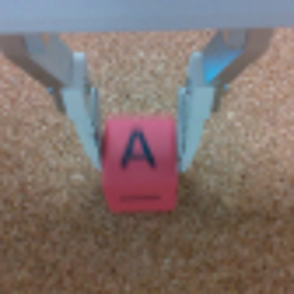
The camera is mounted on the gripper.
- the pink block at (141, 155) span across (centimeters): 3.5
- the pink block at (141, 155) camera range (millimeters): 176
